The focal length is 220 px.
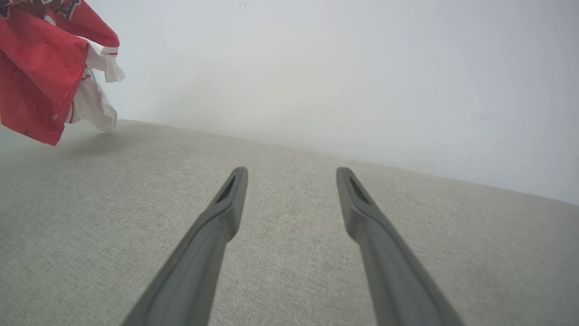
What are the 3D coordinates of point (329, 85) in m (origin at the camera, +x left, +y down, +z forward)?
(-0.096, -0.175, 0.514)

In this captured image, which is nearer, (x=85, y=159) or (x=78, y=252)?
(x=78, y=252)

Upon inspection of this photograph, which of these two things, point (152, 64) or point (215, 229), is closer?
point (215, 229)

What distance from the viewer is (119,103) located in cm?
80.1

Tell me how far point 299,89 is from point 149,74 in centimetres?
49.9

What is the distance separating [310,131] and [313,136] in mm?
18

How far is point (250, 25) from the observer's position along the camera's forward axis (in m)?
0.517

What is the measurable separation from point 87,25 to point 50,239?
317 millimetres

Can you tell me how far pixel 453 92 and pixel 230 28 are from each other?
1.716 ft

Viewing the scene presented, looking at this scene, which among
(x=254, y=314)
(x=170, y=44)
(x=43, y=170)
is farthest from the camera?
(x=170, y=44)

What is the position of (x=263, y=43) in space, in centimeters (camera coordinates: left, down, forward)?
(5.8, -28.0, 52.5)

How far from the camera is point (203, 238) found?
7.2 centimetres

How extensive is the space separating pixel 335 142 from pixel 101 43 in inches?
19.58

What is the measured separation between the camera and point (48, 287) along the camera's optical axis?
16.7 centimetres

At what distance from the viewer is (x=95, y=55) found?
1.026ft

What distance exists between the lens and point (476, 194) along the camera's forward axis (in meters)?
0.309

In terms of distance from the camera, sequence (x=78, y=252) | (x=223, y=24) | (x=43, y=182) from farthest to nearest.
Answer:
(x=223, y=24)
(x=43, y=182)
(x=78, y=252)

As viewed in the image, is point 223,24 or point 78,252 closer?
point 78,252

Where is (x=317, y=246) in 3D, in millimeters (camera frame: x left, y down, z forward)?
(-28, 83, 209)

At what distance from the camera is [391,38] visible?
0.435 m

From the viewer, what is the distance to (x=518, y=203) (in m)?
0.295

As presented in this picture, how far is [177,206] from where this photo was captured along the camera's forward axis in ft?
0.823

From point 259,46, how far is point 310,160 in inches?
13.30
